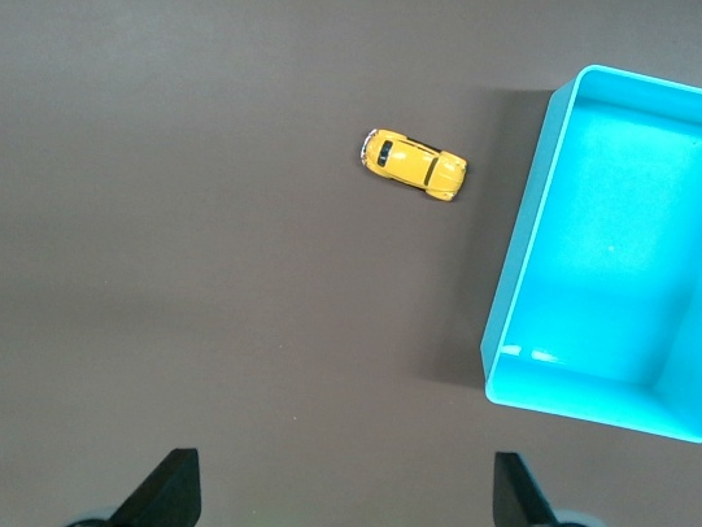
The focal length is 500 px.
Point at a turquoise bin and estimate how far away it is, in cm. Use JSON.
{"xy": [654, 245], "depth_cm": 55.1}
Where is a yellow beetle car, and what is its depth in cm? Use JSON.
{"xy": [395, 156], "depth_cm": 50.7}
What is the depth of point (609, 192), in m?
0.538
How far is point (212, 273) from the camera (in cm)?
57.7
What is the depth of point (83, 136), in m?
0.539
